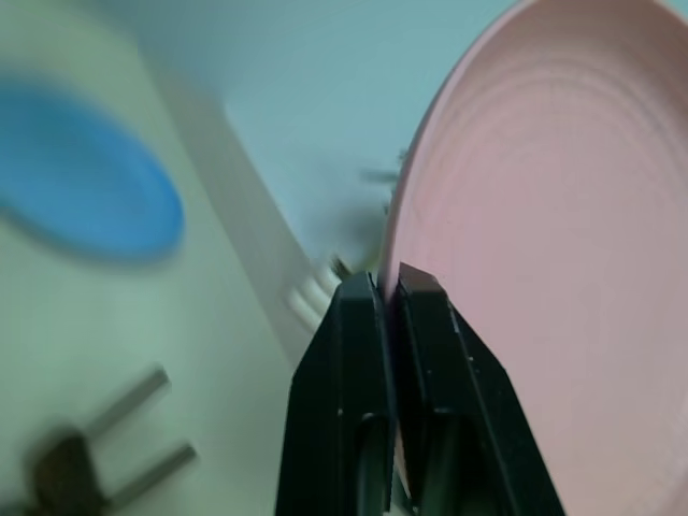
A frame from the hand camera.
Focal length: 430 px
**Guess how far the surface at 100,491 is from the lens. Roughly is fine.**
Depth: 9 inches.

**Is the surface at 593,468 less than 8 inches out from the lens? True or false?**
True.

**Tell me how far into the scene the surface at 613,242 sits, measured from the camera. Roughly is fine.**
Maybe 6 inches.

